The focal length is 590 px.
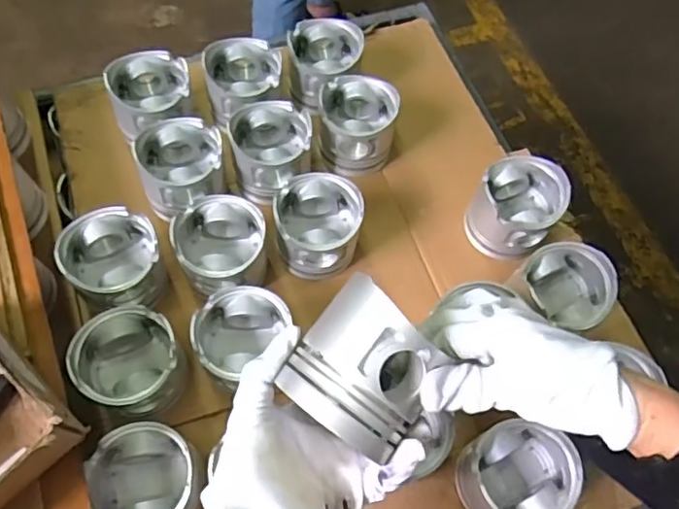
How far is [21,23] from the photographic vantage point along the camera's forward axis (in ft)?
5.853

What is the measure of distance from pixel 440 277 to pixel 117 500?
1.325 ft

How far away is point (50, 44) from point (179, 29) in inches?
14.60

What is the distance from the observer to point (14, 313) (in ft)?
1.726

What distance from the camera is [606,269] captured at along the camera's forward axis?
0.604 meters

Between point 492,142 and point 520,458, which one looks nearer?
point 520,458

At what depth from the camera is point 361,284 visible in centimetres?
39.3

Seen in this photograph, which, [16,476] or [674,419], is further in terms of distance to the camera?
[16,476]

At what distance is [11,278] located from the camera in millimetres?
541

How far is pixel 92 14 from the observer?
5.763 feet

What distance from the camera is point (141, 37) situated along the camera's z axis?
177.5 cm

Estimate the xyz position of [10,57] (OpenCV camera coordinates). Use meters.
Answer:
(-0.950, -0.567, 1.714)

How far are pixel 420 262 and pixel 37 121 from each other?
49.8 centimetres

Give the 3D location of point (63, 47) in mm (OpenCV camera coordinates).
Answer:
(-799, -601, 1721)

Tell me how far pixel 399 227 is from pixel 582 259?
207mm

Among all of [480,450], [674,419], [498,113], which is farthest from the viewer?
[498,113]

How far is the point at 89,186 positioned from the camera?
0.719 meters

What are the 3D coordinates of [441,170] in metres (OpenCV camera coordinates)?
(0.130, -0.107, 0.758)

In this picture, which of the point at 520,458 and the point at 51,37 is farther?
the point at 51,37

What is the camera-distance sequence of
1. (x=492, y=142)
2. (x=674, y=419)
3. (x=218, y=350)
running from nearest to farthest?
(x=674, y=419), (x=218, y=350), (x=492, y=142)

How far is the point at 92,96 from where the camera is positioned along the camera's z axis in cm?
77.8

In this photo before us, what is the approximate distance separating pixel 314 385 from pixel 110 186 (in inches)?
18.59

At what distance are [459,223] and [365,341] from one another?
1.236 feet
